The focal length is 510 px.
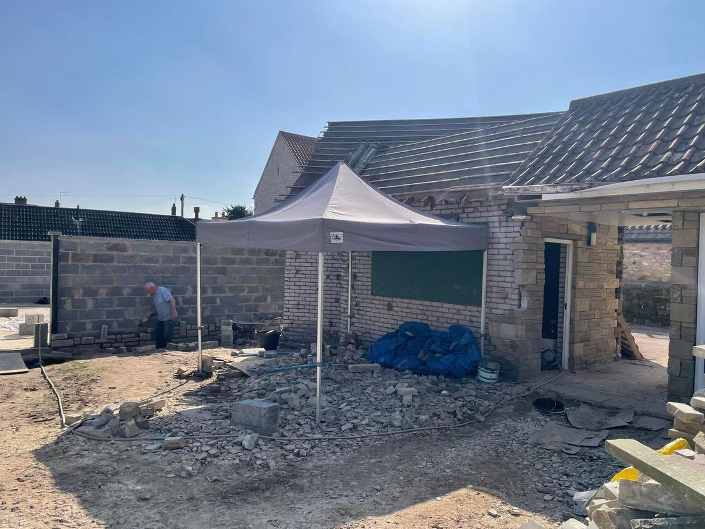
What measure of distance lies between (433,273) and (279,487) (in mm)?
4733

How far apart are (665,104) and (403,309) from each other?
4726 mm

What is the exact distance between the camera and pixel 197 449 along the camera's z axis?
15.4 ft

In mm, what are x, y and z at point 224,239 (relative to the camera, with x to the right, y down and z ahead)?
(-1694, -336, 6711)

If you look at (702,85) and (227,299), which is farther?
(227,299)

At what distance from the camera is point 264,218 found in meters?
6.50

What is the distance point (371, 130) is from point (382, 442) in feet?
29.7

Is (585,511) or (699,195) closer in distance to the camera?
(585,511)

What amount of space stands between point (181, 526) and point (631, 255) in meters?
20.8

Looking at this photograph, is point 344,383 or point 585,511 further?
point 344,383

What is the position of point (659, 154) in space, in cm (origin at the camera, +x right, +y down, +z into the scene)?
(347, -124, 571)

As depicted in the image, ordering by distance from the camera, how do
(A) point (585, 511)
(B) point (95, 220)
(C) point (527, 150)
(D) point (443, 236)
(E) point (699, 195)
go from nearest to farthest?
(A) point (585, 511), (E) point (699, 195), (D) point (443, 236), (C) point (527, 150), (B) point (95, 220)

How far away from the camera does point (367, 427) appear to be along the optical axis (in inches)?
212

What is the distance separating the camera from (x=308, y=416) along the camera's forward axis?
5551 mm

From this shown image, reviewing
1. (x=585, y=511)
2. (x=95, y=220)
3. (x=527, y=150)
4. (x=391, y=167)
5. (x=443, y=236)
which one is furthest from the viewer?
(x=95, y=220)

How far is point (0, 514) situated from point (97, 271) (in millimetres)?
6430

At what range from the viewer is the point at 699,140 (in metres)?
5.53

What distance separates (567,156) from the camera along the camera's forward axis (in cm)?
682

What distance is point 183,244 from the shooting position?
1038cm

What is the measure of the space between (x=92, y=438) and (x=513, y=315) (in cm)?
527

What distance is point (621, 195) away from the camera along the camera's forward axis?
5.84 m

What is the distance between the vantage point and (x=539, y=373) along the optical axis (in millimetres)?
7250

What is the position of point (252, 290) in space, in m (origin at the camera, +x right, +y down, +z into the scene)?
(-2.24, 0.58, 11.29)
